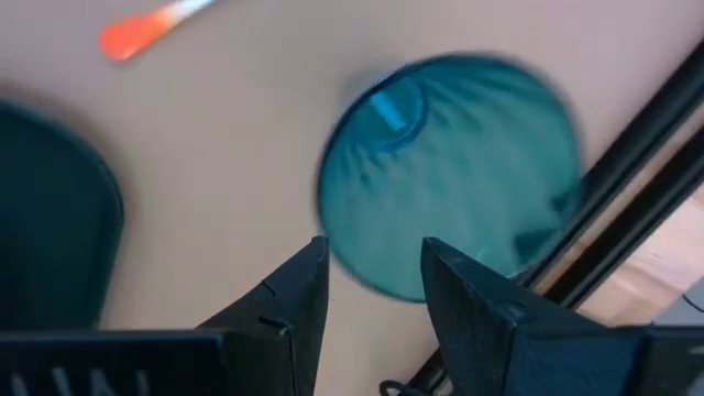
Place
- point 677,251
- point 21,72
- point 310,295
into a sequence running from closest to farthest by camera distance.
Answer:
point 310,295 < point 21,72 < point 677,251

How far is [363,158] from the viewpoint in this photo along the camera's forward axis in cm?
29.2

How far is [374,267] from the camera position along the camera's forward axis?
33.1 centimetres

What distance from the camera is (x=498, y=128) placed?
11.26 inches

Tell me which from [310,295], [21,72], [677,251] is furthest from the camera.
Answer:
[677,251]

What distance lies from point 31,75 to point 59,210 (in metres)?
0.10

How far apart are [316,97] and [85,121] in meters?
0.17

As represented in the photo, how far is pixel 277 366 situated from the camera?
1.99 inches

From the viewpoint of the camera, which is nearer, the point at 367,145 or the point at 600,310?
the point at 367,145

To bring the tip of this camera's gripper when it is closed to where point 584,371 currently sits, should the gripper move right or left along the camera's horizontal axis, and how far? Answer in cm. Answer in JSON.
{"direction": "right", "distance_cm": 2.0}

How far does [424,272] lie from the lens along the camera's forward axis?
4.12 inches

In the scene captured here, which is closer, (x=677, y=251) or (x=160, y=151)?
(x=160, y=151)

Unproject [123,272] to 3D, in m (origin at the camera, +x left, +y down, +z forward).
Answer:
(0.203, 0.069, 0.316)

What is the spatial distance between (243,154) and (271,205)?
0.159 ft

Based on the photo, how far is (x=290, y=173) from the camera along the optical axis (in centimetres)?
29.3

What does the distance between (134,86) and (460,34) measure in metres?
0.24

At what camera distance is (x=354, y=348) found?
380mm

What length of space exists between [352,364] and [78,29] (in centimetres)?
38.1

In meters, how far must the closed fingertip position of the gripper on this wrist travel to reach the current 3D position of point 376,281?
0.24

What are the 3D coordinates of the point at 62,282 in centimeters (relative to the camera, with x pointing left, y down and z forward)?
(25.5, 7.7, 31.1)

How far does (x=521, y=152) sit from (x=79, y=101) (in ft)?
1.12

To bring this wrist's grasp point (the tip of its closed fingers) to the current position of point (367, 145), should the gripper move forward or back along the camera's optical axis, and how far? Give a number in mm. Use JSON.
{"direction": "forward", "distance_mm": 179}

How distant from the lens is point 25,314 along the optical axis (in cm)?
32.2

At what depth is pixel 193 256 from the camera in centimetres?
31.6

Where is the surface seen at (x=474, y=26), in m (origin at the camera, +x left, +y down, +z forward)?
(-0.089, -0.122, 0.260)

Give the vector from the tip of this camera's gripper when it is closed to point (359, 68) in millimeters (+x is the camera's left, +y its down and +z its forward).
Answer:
(6, -111, 154)
